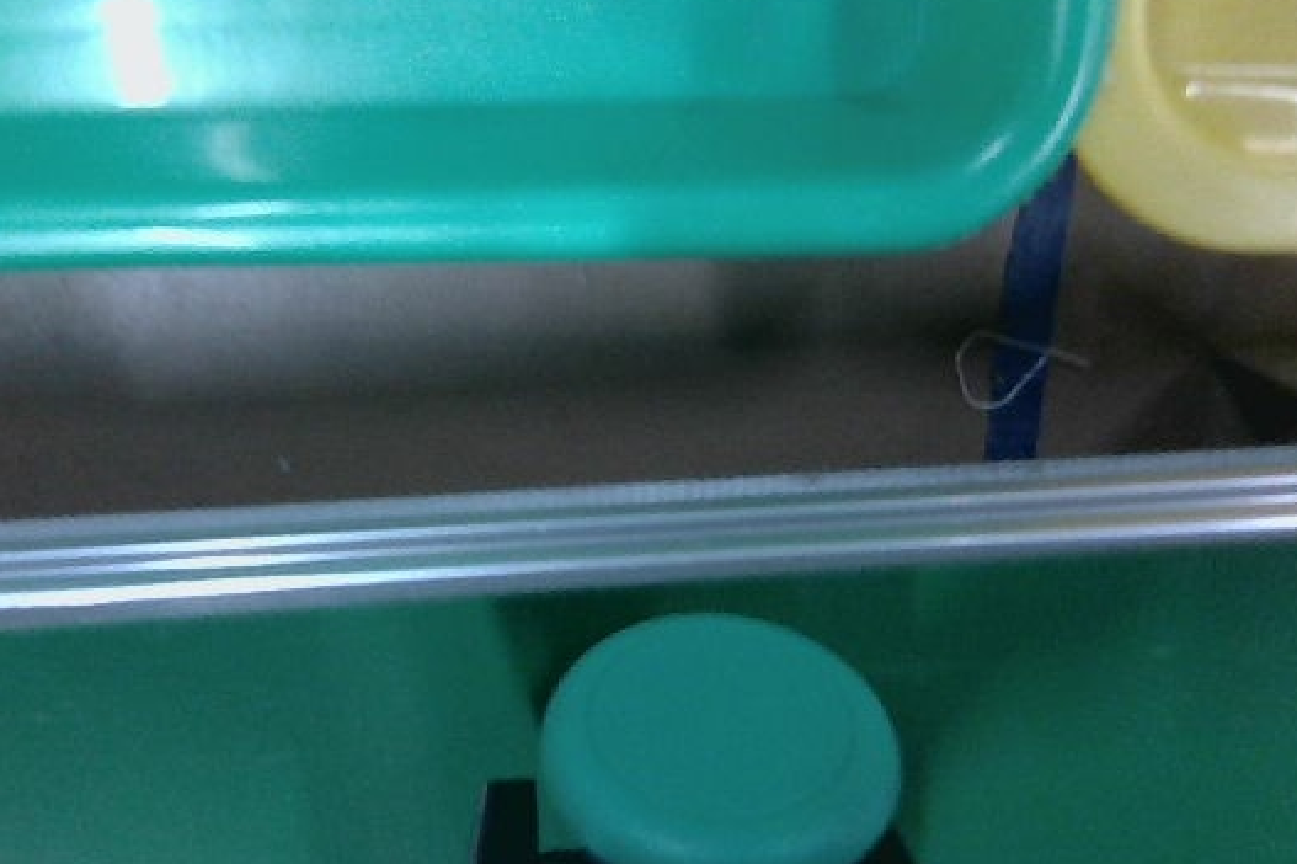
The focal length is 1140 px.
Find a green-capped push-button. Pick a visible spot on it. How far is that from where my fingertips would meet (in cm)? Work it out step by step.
Where the fingertips would meet: pixel (677, 855), depth ≈ 16.0 cm
Green-capped push-button: pixel (719, 756), depth ≈ 13.6 cm
Forward = object depth - fingertip depth = 13.6 - 16.0 = -2.4 cm
Right of the fingertips ≈ 0.3 cm
Down from the fingertips ≈ -2.1 cm
Total distance = √(forward² + right² + down²) = √((-2.4)² + 0.3² + (-2.1)²) = 3.2 cm
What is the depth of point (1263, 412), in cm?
19.5
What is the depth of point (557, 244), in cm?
17.3
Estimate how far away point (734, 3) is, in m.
0.18
